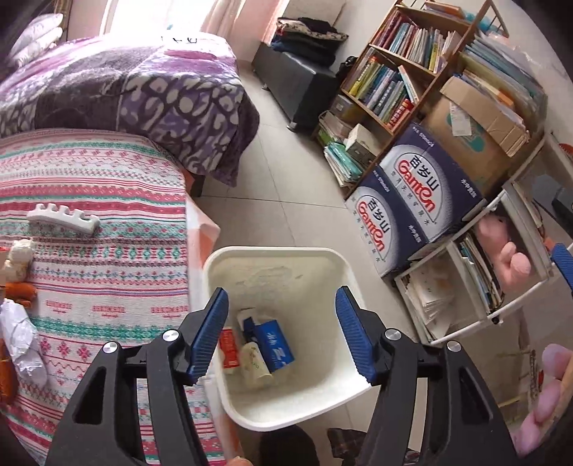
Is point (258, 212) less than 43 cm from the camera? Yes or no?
No
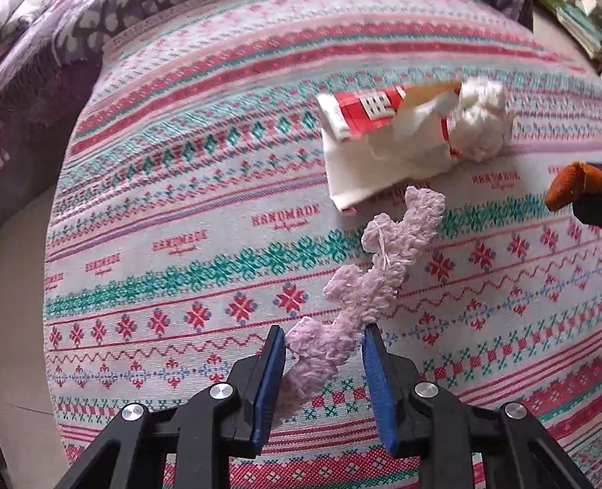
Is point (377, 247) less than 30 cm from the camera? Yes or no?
Yes
